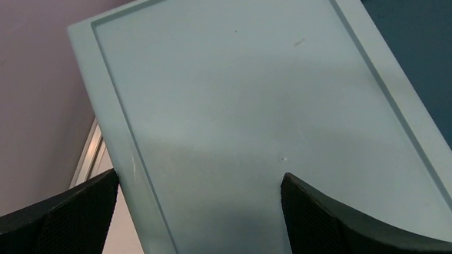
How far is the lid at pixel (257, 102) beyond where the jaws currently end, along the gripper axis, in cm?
It's 3.5 cm.
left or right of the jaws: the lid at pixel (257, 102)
Right, that's it.
